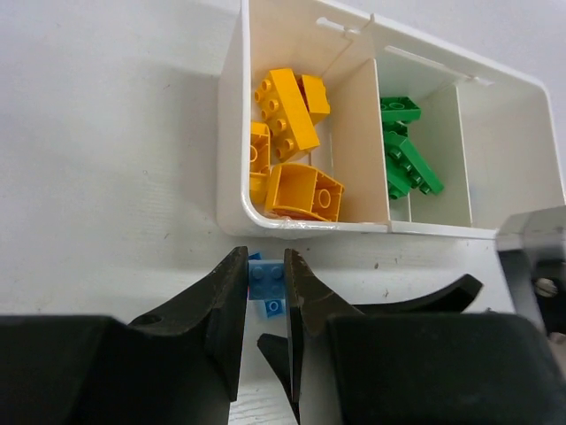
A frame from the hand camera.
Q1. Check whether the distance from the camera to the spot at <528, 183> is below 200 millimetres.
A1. no

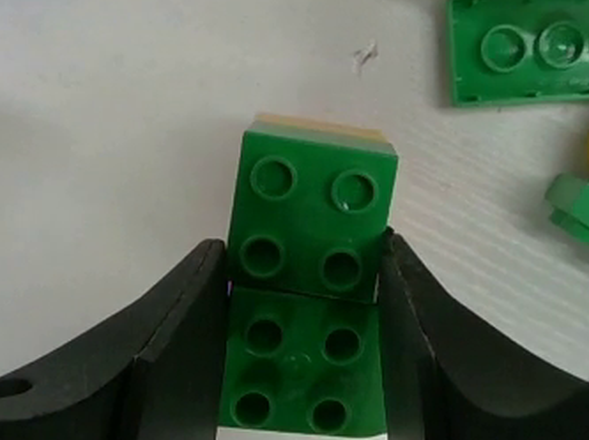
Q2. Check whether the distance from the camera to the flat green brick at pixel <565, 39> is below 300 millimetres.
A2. yes

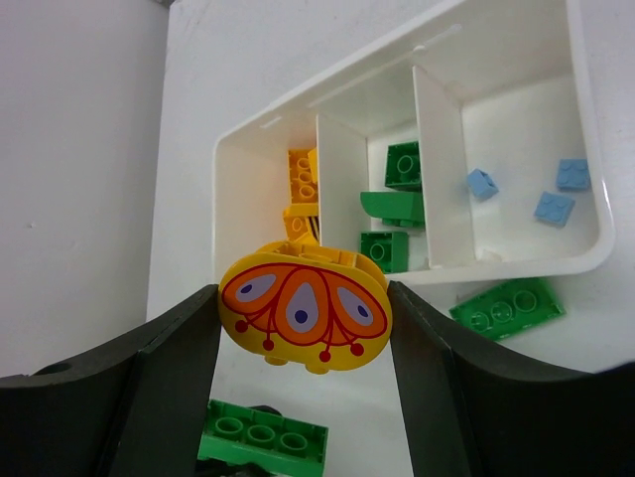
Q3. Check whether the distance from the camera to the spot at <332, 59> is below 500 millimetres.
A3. yes

